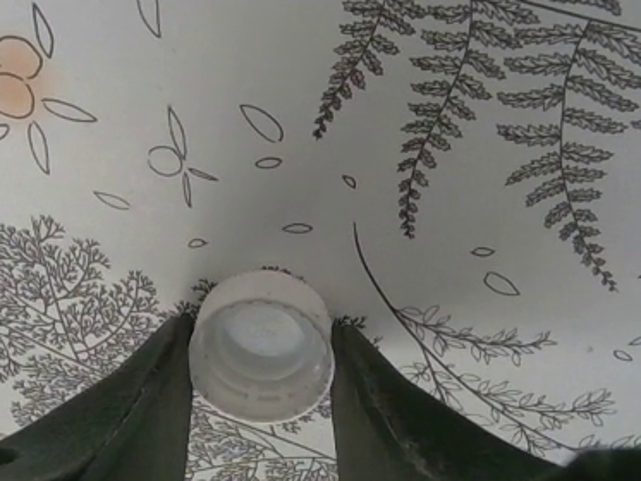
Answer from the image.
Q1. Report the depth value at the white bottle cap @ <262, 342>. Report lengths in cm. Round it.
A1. Looking through the camera, the white bottle cap @ <262, 342> is about 15cm away.

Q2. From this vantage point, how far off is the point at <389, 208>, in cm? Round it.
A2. From the lens, the point at <389, 208> is about 13cm away.

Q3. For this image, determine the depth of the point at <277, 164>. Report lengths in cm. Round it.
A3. The range from the camera to the point at <277, 164> is 13cm.

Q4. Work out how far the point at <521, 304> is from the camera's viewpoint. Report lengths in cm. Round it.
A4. The point at <521, 304> appears at a camera distance of 15cm.

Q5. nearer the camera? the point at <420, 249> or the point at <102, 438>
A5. Of the point at <420, 249> and the point at <102, 438>, the shallower in depth is the point at <102, 438>.

